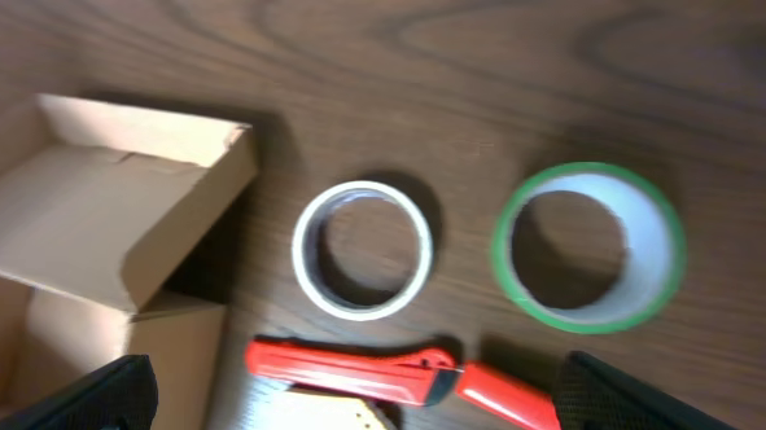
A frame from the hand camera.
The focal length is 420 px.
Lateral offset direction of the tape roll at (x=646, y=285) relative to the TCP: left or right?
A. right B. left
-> A.
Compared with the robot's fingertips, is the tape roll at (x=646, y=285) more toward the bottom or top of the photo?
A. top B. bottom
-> A.
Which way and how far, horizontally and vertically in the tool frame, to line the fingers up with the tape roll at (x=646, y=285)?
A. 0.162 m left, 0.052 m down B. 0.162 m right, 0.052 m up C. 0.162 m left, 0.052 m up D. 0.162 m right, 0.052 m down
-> D.
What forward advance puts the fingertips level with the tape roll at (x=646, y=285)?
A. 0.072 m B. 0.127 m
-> B.
